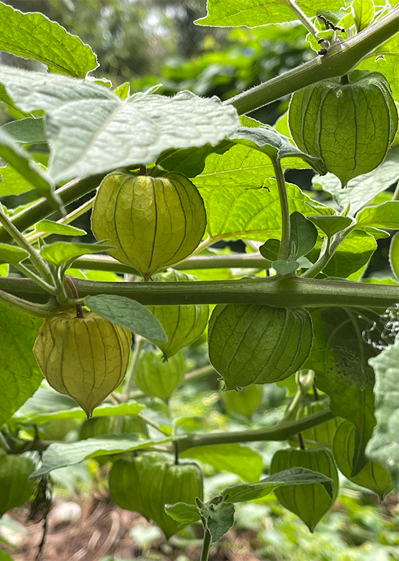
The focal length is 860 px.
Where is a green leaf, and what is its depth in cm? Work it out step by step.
Pixel: (345, 369)
Endpoints: (335, 308), (361, 467)
Size in pixels = sqrt((361 - 335)^2 + (467 - 308)^2) = 161 px
Actual size ≈ 6.1 cm
Depth = focal length * actual size / size in pixels = 860 * 6.1 / 161 = 32.6 cm
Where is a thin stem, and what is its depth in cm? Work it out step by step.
Pixel: (283, 209)
Endpoints: (278, 158), (285, 259)
Size in pixels = sqrt((285 - 278)^2 + (259 - 158)^2) = 101 px
Actual size ≈ 3.4 cm
Depth = focal length * actual size / size in pixels = 860 * 3.4 / 101 = 29.0 cm
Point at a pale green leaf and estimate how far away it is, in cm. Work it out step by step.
Pixel: (93, 450)
Endpoints: (33, 474), (176, 436)
Size in pixels = sqrt((176 - 33)^2 + (474 - 436)^2) = 148 px
Actual size ≈ 5.8 cm
Depth = focal length * actual size / size in pixels = 860 * 5.8 / 148 = 33.7 cm
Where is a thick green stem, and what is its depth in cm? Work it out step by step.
Pixel: (259, 434)
Endpoints: (179, 446), (333, 417)
Size in pixels = sqrt((333 - 179)^2 + (446 - 417)^2) = 157 px
Actual size ≈ 6.8 cm
Depth = focal length * actual size / size in pixels = 860 * 6.8 / 157 = 37.2 cm
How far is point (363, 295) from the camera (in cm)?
28.6
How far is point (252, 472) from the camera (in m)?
0.431
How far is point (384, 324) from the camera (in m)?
0.320
